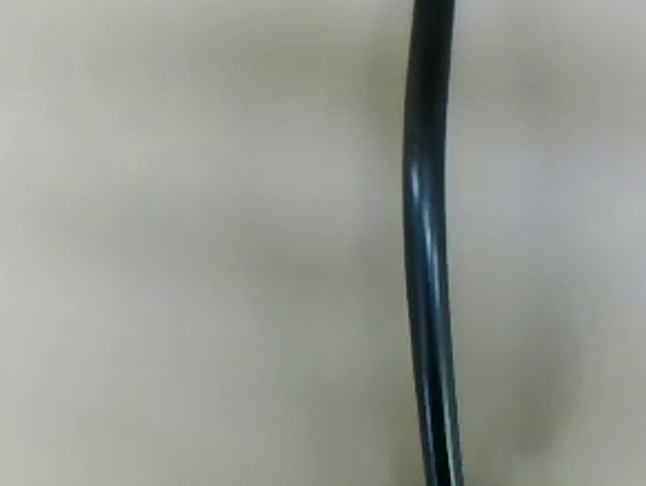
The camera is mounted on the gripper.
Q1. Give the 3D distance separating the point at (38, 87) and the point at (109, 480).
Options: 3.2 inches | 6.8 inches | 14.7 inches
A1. 3.2 inches

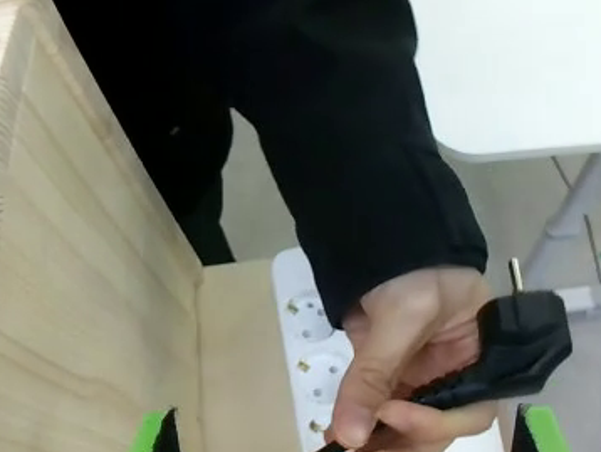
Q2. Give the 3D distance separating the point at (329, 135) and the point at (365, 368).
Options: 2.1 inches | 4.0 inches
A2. 4.0 inches

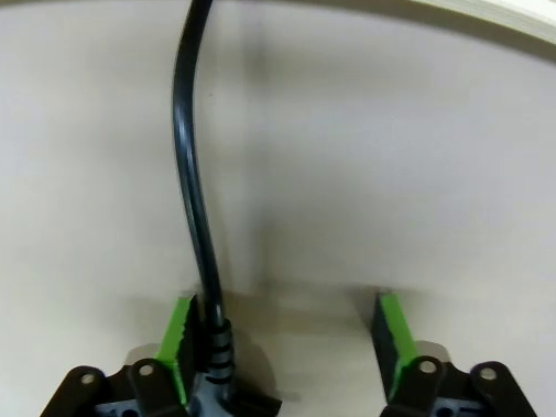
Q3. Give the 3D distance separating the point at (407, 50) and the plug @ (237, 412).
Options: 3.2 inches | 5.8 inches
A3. 5.8 inches

